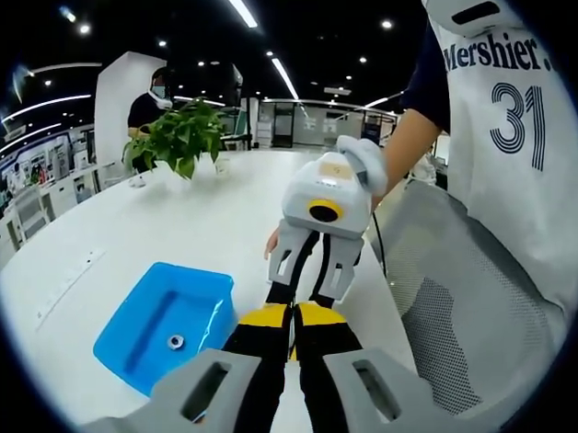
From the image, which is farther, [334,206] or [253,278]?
[253,278]

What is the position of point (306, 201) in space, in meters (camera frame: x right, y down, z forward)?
(0.015, -0.012, 0.156)

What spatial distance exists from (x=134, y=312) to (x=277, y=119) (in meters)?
5.684

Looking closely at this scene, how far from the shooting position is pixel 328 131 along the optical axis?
5.044 meters

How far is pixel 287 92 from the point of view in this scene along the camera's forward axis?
184.60 inches

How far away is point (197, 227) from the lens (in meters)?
0.416

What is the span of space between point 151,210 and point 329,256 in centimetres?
55.6

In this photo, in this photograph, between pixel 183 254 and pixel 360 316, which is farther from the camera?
pixel 183 254

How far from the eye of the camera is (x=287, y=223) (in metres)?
0.196

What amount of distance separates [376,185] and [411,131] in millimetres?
175

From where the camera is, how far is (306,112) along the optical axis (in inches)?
192.57

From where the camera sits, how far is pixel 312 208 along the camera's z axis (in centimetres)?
15.8

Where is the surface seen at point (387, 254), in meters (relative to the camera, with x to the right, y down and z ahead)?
(0.194, 0.074, 0.343)

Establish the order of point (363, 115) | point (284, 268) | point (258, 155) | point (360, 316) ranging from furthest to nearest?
point (363, 115), point (258, 155), point (360, 316), point (284, 268)

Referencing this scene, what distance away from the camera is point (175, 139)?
0.496m

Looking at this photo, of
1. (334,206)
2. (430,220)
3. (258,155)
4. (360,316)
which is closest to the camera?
(334,206)

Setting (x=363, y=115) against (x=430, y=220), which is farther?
(x=363, y=115)

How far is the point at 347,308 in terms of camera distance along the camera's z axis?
9.33 inches

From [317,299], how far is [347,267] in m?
0.041

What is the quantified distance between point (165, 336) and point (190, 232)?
26.4 cm

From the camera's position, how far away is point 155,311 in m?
0.192

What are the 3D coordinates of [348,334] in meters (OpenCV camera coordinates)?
(0.028, 0.054, 0.074)

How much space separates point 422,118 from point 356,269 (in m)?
0.286
